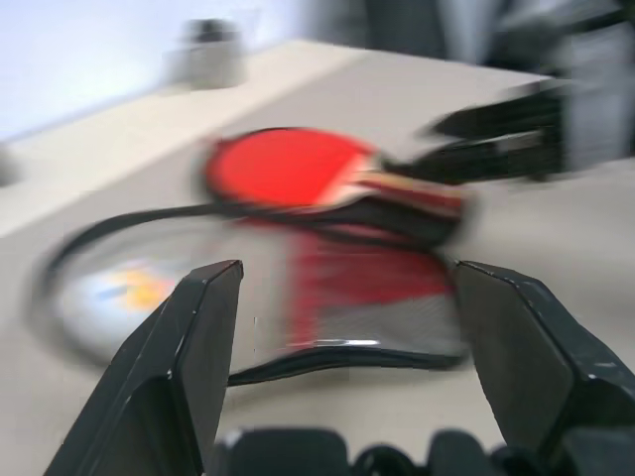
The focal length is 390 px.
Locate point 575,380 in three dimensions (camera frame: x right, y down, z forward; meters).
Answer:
(0.041, 0.021, 0.058)

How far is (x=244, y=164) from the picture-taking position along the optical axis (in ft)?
1.33

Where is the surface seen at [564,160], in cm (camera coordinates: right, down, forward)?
(14.6, -4.8, 21.9)

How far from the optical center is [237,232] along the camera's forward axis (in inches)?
13.22

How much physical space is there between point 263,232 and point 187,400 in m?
0.28

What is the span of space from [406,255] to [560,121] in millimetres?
138

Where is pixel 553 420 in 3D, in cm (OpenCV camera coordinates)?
(4.0, 3.0, 6.3)

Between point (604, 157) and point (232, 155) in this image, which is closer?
point (604, 157)

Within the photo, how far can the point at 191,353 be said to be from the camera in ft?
0.21

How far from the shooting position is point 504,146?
0.24m

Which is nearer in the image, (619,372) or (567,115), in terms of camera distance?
(619,372)

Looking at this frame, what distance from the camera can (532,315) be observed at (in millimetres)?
69

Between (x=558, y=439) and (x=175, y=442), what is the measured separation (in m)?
0.06

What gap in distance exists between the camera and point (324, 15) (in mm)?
896

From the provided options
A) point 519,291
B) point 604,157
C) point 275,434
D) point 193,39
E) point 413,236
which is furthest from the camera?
point 193,39

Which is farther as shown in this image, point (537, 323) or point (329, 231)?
point (329, 231)

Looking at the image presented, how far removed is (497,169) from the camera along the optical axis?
0.814 feet

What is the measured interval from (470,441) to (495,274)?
41mm

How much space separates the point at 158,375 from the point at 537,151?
0.24 metres

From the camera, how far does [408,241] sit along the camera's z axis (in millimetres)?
310

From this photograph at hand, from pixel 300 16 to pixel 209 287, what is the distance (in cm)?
94.1

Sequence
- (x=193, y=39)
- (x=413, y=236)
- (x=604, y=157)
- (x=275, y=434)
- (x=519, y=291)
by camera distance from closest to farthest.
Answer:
(x=275, y=434), (x=519, y=291), (x=604, y=157), (x=413, y=236), (x=193, y=39)

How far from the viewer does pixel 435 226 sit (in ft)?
1.02
